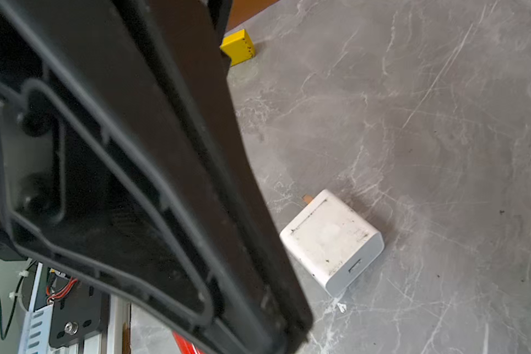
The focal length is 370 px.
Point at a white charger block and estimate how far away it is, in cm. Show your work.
Location: (330, 240)
Edges: (301, 211), (362, 271)
Size in the image = sqrt((362 - 301)^2 + (271 - 211)^2) = 86 px
Real size ≈ 6.2 cm
Distance = focal length * real size / size in the image = 370 * 6.2 / 86 = 26.7 cm
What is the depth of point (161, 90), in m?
0.071
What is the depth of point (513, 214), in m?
0.253
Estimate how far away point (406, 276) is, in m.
0.266
